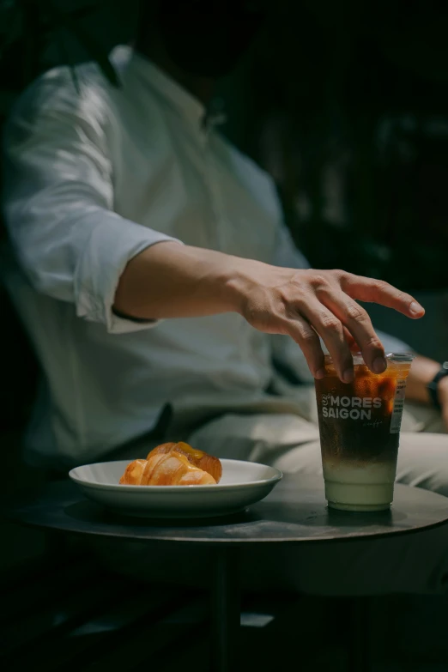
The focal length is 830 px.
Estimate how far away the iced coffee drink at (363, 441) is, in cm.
89.8
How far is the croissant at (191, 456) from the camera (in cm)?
94.4
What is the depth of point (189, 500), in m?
0.854
